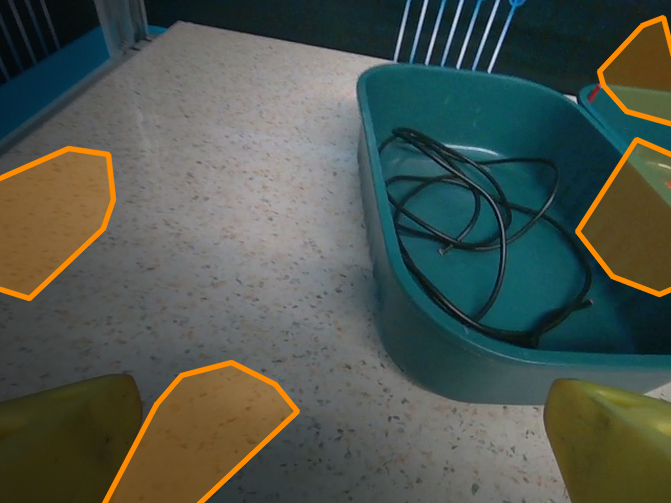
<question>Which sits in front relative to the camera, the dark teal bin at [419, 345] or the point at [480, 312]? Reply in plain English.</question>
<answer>Weighing the dark teal bin at [419, 345] against the point at [480, 312] for camera distance, the nearer is the dark teal bin at [419, 345].</answer>
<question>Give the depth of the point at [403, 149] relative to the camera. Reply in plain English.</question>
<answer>Seen from the camera, the point at [403, 149] lies at a depth of 32.5 centimeters.</answer>
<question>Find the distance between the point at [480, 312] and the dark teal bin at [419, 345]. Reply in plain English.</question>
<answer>From the point at [480, 312] to the dark teal bin at [419, 345] it is 7.2 centimeters.</answer>
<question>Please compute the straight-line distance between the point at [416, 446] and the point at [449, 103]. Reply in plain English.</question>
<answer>Between the point at [416, 446] and the point at [449, 103], the distance is 25.2 centimeters.</answer>
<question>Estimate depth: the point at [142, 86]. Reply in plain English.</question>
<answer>The range from the camera to the point at [142, 86] is 35.8 centimeters.</answer>
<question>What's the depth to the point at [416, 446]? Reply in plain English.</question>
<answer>The point at [416, 446] lies at roughly 17.5 centimeters from the camera.</answer>
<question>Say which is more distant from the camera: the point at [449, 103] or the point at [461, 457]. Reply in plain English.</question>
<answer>Depth comparison of the point at [449, 103] and the point at [461, 457]: the farther is the point at [449, 103].</answer>
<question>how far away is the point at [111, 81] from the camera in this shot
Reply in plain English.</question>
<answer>The depth of the point at [111, 81] is 35.7 centimeters.</answer>
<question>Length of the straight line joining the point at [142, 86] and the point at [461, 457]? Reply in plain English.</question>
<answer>The point at [142, 86] and the point at [461, 457] sit about 37.4 centimeters from each other.</answer>
